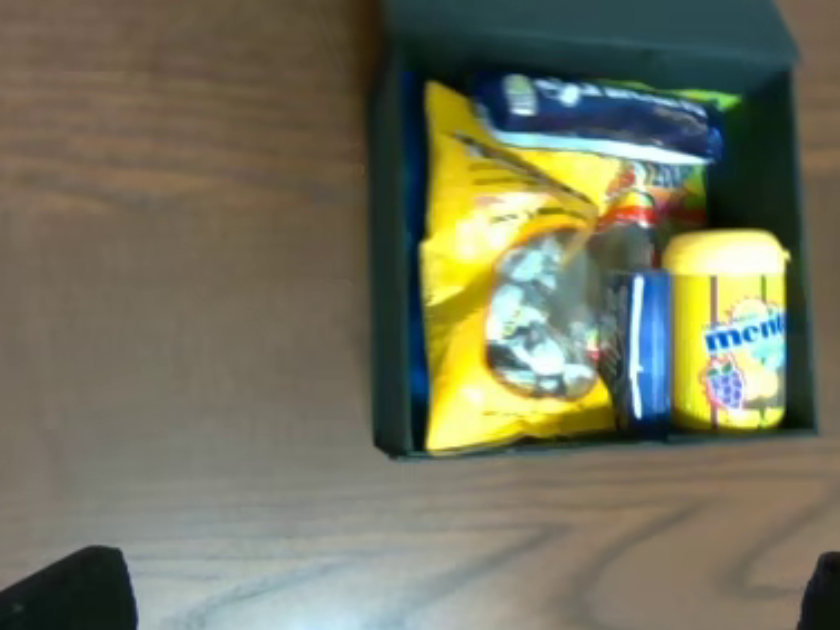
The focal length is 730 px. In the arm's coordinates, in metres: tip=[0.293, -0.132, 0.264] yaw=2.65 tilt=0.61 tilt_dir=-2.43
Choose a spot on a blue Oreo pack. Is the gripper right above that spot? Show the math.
Blue Oreo pack: pixel (541, 110)
Spot straight below the gripper: (321, 458)
Error right in the image ~ 0.086 m
Error up in the image ~ 0.155 m
Image right, in the arm's axes = (cos(yaw), sin(yaw)) = (cos(2.65), sin(2.65)) = (-0.882, 0.472)
Image up, in the arm's axes = (-sin(yaw), cos(yaw)) = (-0.472, -0.882)
Move = error right * image right + error up * image up = 0.086 * (-0.882, 0.472) + 0.155 * (-0.472, -0.882) = (-0.149, -0.096) m
New position = tip + move = (0.293, -0.132) + (-0.149, -0.096) = (0.144, -0.228) m
Distance to move = sqrt((-0.149)**2 + (-0.096)**2) = 0.177 m
Lined up (within 0.02 m)? 0.177 >= 0.02, so no
